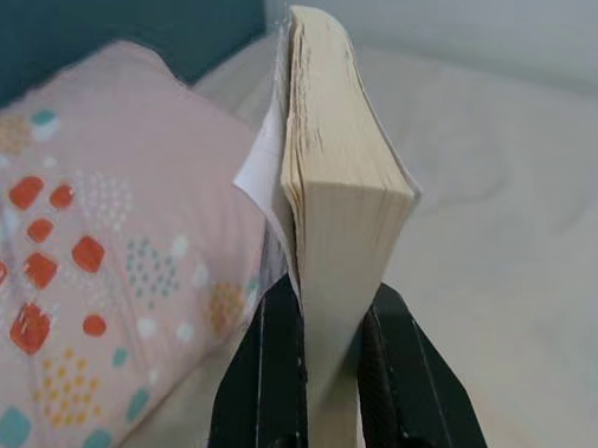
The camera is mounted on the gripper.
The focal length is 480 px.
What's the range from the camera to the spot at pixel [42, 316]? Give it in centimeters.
About 37.8 cm.

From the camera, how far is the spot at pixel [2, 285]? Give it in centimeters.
About 37.7 cm.

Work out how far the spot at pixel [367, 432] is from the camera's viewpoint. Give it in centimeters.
About 8.0 cm.

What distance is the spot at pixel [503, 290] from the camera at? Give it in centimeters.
About 51.6 cm.

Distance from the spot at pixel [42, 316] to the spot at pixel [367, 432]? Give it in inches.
About 14.6 in.

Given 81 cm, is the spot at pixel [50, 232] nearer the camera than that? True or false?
True.

